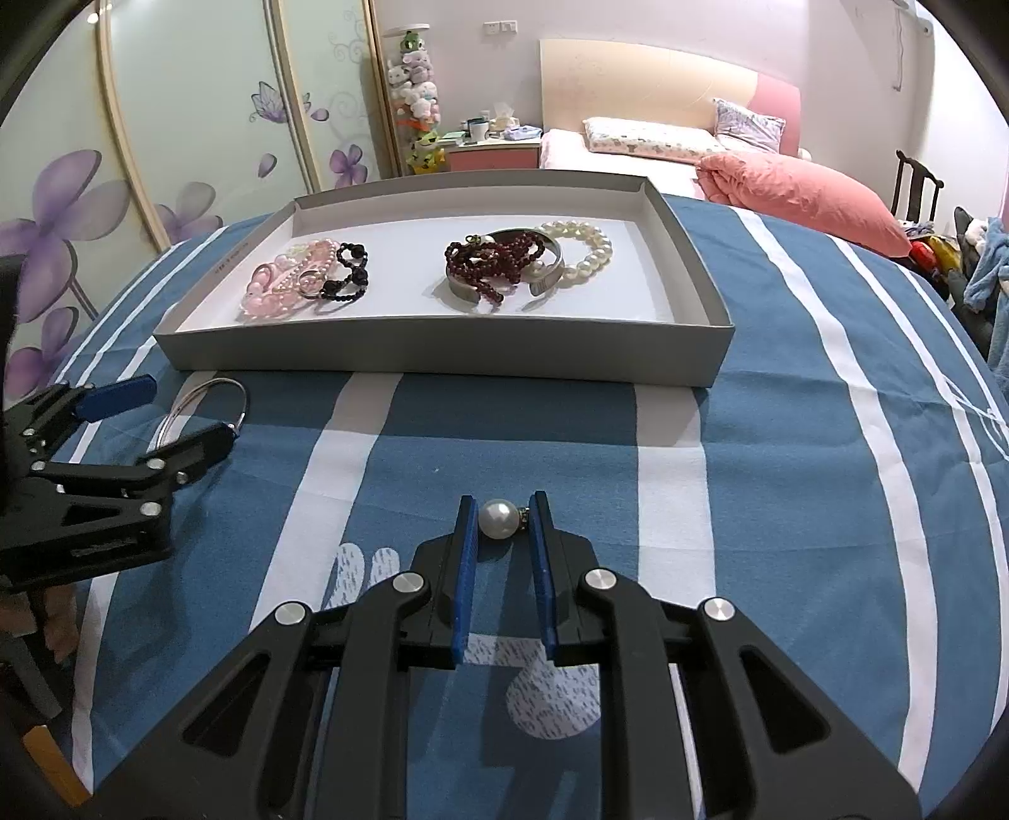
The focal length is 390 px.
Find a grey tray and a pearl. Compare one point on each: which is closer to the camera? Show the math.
Grey tray: pixel (442, 356), depth ≈ 16.1 cm
Pearl: pixel (500, 518), depth ≈ 12.0 cm
Depths: 12.0 < 16.1
Answer: pearl
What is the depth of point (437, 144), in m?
1.689
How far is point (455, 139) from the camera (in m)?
1.586
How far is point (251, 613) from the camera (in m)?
0.106
